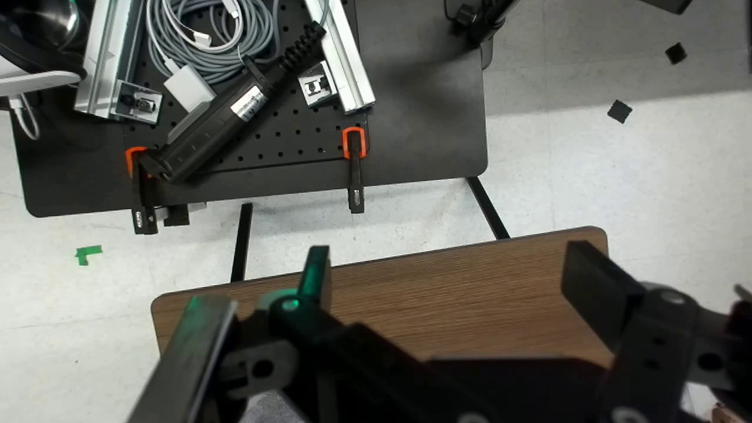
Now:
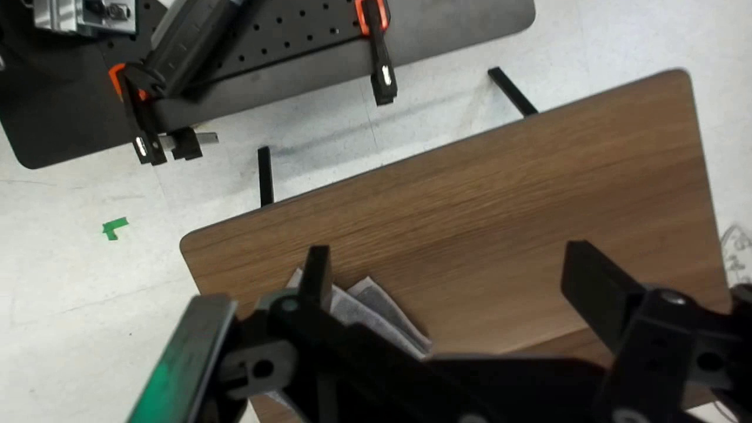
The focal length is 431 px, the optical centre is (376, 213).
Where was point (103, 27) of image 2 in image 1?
[130, 117]
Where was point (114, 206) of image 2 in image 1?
[92, 233]
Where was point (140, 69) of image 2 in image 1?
[153, 158]
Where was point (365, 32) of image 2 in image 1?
[346, 156]
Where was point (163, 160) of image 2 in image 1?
[155, 231]
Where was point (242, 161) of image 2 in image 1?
[225, 212]
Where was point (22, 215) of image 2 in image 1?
[0, 227]
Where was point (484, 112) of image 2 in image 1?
[455, 207]
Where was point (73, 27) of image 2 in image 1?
[105, 115]
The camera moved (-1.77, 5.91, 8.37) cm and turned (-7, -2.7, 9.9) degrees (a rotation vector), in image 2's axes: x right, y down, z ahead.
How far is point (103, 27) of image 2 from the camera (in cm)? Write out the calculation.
Match in image 1: (130, 117)
Lens distortion: small
Without the rotation = (130, 117) rotated by (7, 2.7, -9.9) degrees = (132, 106)
Disparity in y = 106 - 27 = 79 px
Pixels from centre = 106 - 213 = -107 px
Depth = (focal length · move down - pixels from centre · move ahead) / disparity = (431 · 5.91 - (-107) · 8.37) / 79 = (2547.21 - (-895.59)) / 79 = 3442.8 / 79 = 43.6 cm
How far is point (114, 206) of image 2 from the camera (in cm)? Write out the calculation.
Match in image 1: (92, 233)
Lens distortion: small
Without the rotation = (92, 233) rotated by (7, 2.7, -9.9) degrees = (124, 226)
Disparity in y = 226 - 206 = 20 px
Pixels from centre = 226 - 213 = 13 px
Depth = (focal length · move down - pixels from centre · move ahead) / disparity = (431 · 5.91 - 13 · 8.37) / 20 = (2547.21 - 108.81) / 20 = 2438.4 / 20 = 121.9 cm
